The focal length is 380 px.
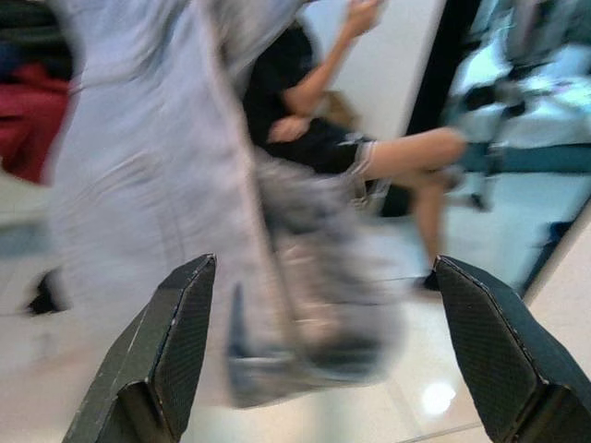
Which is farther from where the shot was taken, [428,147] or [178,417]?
[428,147]

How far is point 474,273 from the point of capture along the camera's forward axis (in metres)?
0.100

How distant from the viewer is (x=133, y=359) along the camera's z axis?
71mm

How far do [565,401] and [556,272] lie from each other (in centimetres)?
106.5

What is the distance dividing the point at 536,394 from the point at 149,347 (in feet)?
0.244

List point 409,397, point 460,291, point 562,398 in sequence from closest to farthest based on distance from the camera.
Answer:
point 562,398 < point 460,291 < point 409,397

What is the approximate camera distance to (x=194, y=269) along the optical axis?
0.311ft

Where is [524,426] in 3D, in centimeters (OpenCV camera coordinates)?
(4.6, 4.2, 7.4)

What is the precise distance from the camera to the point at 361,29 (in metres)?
1.002

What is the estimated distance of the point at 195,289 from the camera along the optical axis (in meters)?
0.089

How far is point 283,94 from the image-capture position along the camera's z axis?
102.7 cm

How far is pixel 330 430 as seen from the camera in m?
0.914

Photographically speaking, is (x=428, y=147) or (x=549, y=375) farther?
(x=428, y=147)

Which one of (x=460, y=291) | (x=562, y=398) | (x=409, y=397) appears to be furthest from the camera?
(x=409, y=397)

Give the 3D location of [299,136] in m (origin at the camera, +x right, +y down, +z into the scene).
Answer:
(0.014, -0.226, 1.056)

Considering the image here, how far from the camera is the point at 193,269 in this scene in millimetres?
94

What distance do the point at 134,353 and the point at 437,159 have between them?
1025 millimetres

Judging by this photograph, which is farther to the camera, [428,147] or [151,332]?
[428,147]

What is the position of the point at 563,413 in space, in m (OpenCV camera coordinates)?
(0.048, 0.035, 0.067)

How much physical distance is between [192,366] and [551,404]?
0.240 ft

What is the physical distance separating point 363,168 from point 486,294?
3.161 feet

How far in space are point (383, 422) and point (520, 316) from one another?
100.6 cm

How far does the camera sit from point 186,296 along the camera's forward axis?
0.281ft
